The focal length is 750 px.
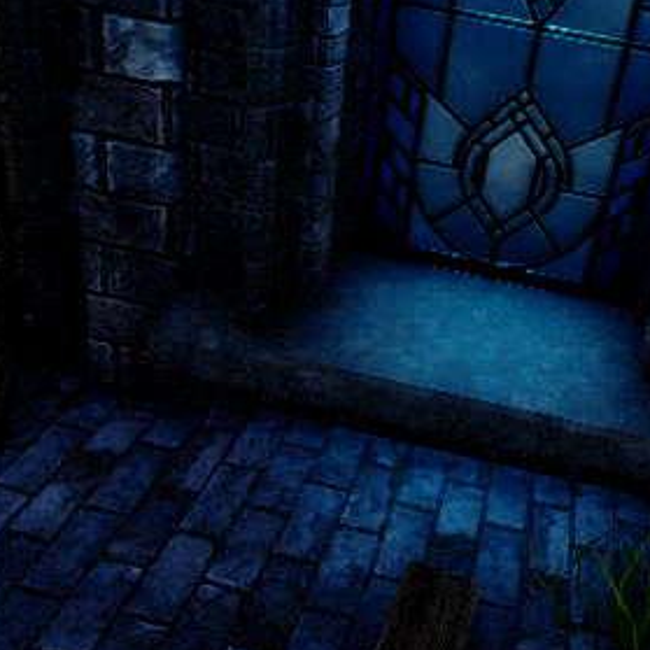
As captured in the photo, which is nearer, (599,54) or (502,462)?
(599,54)

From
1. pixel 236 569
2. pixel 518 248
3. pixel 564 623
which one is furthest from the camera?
pixel 518 248

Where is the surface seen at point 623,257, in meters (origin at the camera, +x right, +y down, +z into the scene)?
(1.32, -0.29, 3.10)

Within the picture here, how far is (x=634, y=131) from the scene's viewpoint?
111 inches

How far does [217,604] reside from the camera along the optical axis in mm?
2782

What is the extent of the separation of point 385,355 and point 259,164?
0.88 metres

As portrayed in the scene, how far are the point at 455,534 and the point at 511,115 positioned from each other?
5.66 feet

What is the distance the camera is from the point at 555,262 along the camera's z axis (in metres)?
3.21

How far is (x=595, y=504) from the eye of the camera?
3.19 metres

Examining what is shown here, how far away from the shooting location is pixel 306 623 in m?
2.72

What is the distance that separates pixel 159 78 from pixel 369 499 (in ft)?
6.09

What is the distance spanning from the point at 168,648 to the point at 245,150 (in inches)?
65.2

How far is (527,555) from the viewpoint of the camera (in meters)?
2.96

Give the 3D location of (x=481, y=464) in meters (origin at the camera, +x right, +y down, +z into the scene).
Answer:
(0.73, 0.63, 3.38)

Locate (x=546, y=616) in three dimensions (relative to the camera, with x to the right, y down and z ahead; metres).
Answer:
(0.82, 1.06, 2.73)

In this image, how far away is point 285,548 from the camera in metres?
2.98

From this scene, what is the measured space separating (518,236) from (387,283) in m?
0.62

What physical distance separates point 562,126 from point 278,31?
1222mm

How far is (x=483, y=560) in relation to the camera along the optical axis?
9.64ft

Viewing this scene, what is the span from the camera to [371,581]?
2860mm

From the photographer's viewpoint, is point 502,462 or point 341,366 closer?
point 341,366

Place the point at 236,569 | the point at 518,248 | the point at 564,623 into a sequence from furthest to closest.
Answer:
1. the point at 518,248
2. the point at 236,569
3. the point at 564,623

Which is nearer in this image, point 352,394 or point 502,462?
point 352,394
